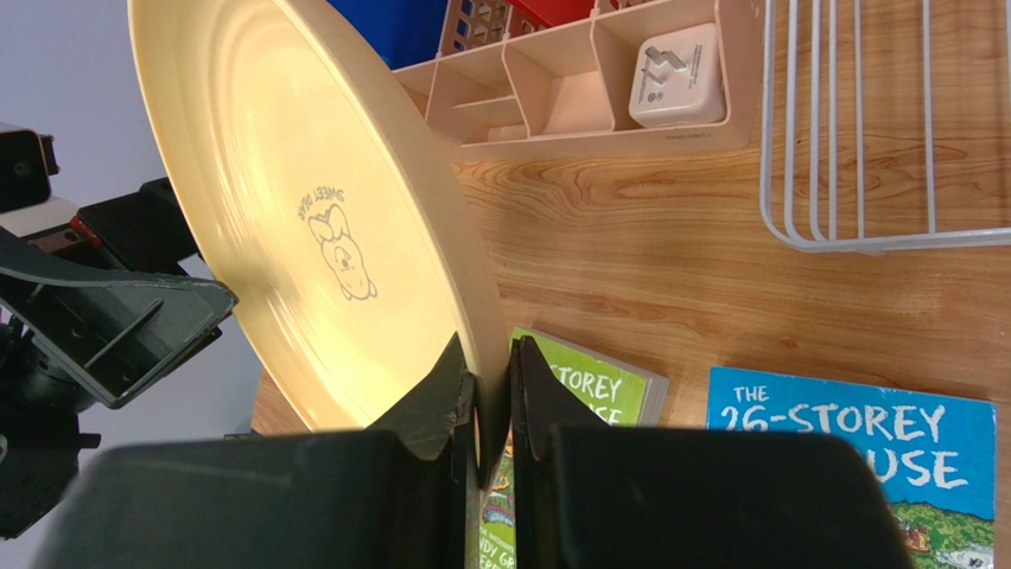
Estimate the camera-relative 3D coordinates of the white plug adapter. Units: mm. Axes: x right, y down, z forward.
(112, -124, 318)
